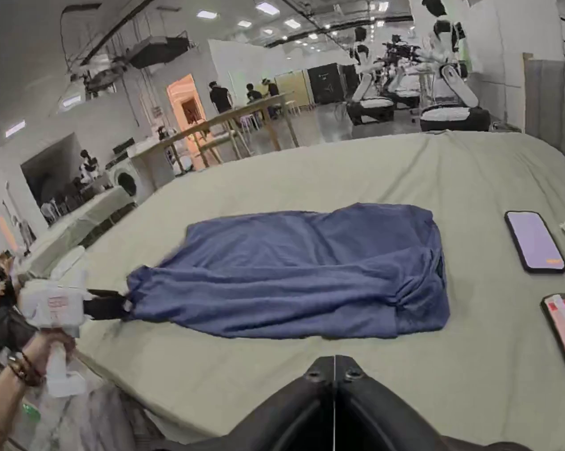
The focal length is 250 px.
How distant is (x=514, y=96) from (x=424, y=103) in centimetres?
211.2

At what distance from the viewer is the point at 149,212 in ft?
3.653

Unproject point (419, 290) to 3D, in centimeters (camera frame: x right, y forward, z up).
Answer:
(16.5, 26.7, -7.8)

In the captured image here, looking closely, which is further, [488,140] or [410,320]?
[488,140]

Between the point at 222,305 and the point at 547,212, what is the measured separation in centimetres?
63.4

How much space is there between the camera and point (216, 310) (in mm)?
374

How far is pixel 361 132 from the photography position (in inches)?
126.99

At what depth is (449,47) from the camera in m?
1.529

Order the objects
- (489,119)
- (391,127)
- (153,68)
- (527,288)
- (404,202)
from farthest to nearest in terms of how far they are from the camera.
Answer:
(153,68), (391,127), (489,119), (404,202), (527,288)

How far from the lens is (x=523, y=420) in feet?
0.344

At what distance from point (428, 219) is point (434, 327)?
201 mm

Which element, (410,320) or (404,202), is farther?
(404,202)

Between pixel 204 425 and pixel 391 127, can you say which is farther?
pixel 391 127

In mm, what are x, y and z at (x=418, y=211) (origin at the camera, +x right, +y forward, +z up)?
(232, 391, 29)

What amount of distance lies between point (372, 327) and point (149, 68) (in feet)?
30.066

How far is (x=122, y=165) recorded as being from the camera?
2.597 meters

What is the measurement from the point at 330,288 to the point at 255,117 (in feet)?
22.463

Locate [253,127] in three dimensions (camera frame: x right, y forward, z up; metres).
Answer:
(-0.851, 6.527, 2.615)

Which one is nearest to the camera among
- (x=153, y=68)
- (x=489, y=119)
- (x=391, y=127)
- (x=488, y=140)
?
(x=488, y=140)

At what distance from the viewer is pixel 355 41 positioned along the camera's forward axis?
9.918ft

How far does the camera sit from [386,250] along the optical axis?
35.9 centimetres

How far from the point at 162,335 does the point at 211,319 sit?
4.14 inches

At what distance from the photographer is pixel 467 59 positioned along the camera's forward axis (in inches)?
84.73
